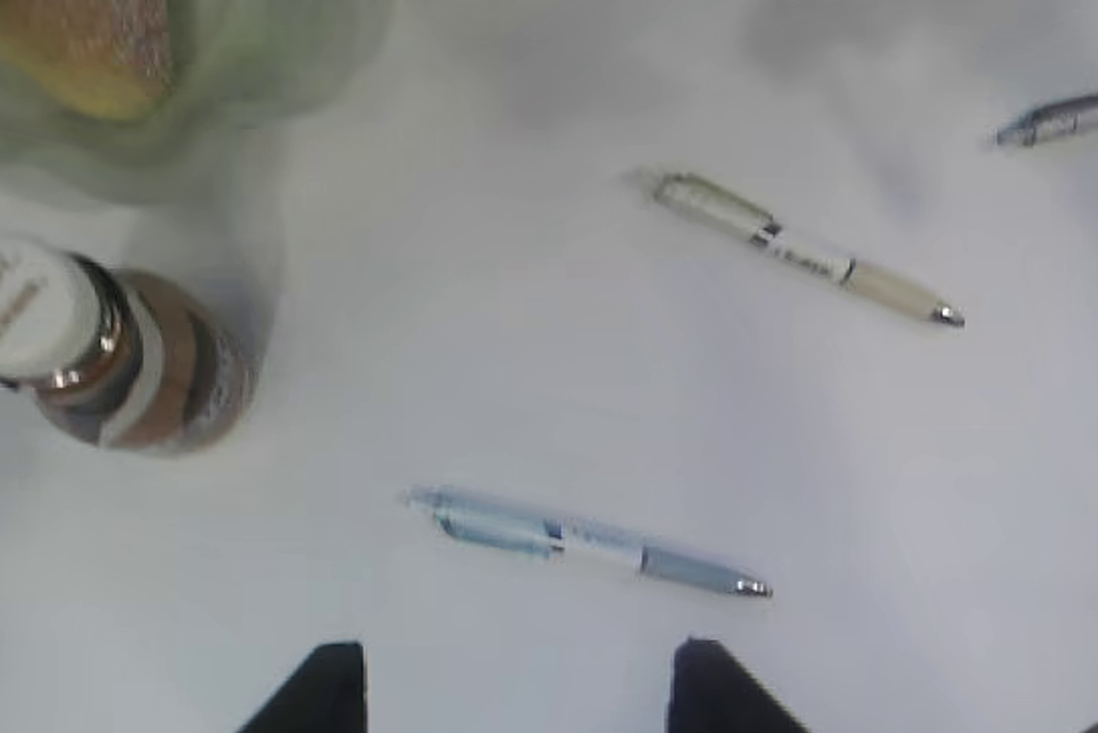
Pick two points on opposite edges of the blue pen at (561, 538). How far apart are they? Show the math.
Physical span ≈ 15.0 cm
Edges: (407, 502), (772, 589)
Apparent span = √((772 - 407)² + (589 - 502)²) = 375 px
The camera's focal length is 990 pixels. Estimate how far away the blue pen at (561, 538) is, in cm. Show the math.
Depth = focal length × physical span / apparent span = 990 × 15.0 / 375 = 39.6 cm
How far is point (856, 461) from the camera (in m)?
0.411
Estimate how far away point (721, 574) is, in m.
0.394
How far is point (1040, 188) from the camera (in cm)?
42.8
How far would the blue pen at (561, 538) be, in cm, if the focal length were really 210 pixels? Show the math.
Depth = focal length × physical span / apparent span = 210 × 15.0 / 375 = 8.4 cm
